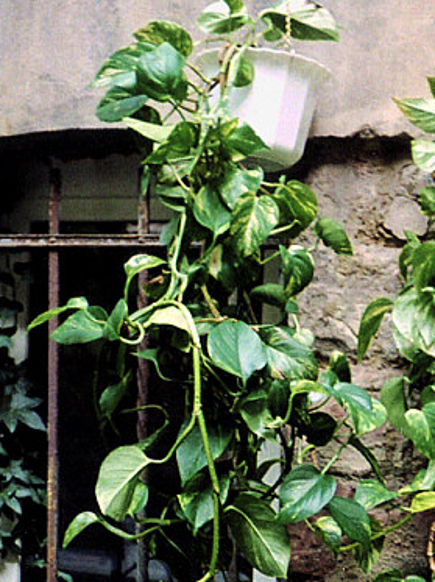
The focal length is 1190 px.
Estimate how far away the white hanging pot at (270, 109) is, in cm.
243.0
